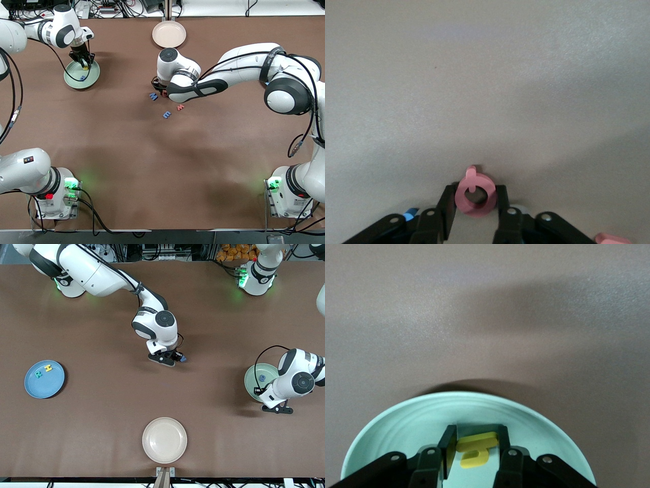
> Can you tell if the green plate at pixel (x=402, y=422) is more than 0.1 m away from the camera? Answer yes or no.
Yes
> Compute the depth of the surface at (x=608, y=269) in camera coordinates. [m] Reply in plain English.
The image puts the surface at (x=608, y=269) at a depth of 0.129 m.
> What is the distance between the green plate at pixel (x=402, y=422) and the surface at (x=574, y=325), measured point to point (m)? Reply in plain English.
The distance of the green plate at pixel (x=402, y=422) from the surface at (x=574, y=325) is about 0.150 m.
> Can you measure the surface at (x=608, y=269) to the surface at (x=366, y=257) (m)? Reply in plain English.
Measured point to point, the surface at (x=608, y=269) and the surface at (x=366, y=257) are 0.165 m apart.
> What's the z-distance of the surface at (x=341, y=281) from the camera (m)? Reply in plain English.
Looking through the camera, the surface at (x=341, y=281) is about 0.140 m away.
